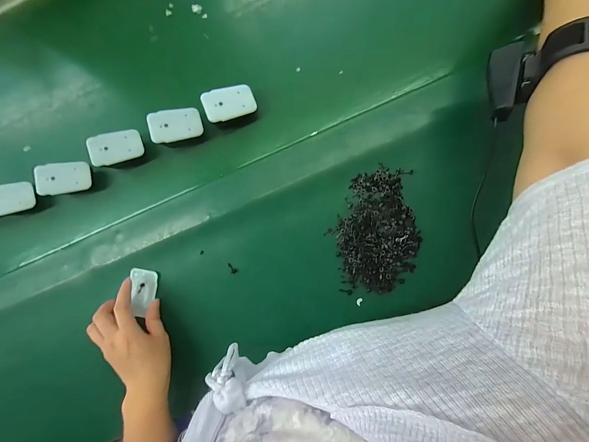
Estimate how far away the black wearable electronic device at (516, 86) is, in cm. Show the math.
Edge pixels: (515, 42), (505, 120)
Physical size ≈ 8.3 cm
Apparent size = sqrt((515 - 505)^2 + (120 - 42)^2) = 79 px
Focal length ≈ 260 px
Distance = focal length * physical size / apparent size = 260 * 8.3 / 79 = 27.3 cm
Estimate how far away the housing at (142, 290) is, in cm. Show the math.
Edge pixels: (144, 269), (142, 317)
Physical size ≈ 7.1 cm
Apparent size = sqrt((144 - 142)^2 + (317 - 269)^2) = 48 px
Distance = focal length * physical size / apparent size = 260 * 7.1 / 48 = 38.5 cm
